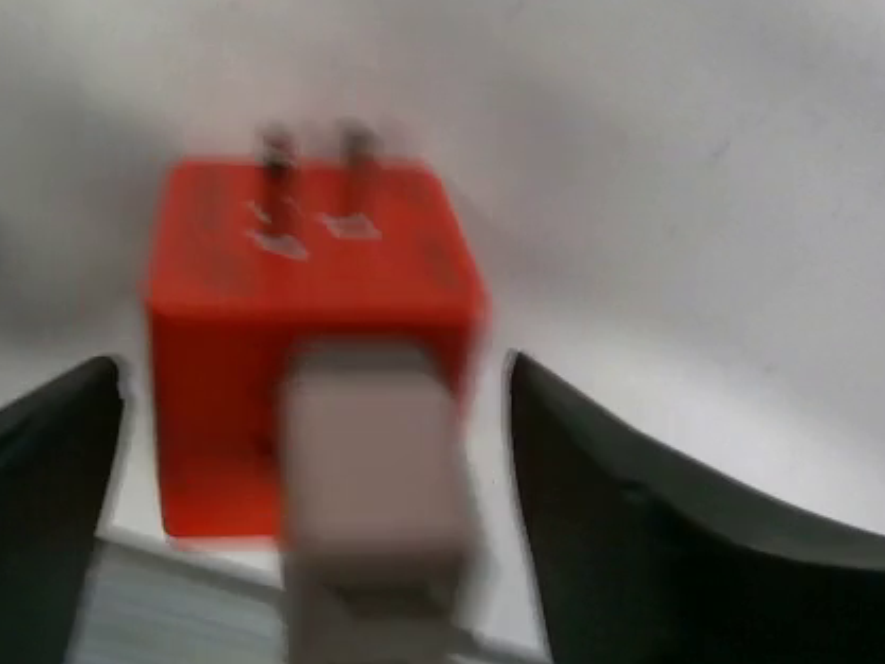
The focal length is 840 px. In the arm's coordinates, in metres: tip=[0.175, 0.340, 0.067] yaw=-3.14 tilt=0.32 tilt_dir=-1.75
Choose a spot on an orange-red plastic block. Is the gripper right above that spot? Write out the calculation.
Orange-red plastic block: at (230, 302)
Where the gripper would land: (310, 379)
Offset right in the picture ≈ -0.012 m
Offset up in the picture ≈ 0.019 m
Picture right, in the arm's axes = (cos(yaw), sin(yaw)) = (cos(-3.14), sin(-3.14)) = (-1.000, -0.002)
Picture up, in the arm's axes = (-sin(yaw), cos(yaw)) = (0.002, -1.000)
Move = offset right × picture right + offset up × picture up = -0.012 × (-1.000, -0.002) + 0.019 × (0.002, -1.000) = (0.012, -0.019) m
Target = tip + move = (0.175, 0.340) + (0.012, -0.019) = (0.187, 0.321) m
Length of the move = √(0.012² + (-0.019)²) = 0.022 m
Lined up (within 0.02 m)? 0.022 ≥ 0.02, so no
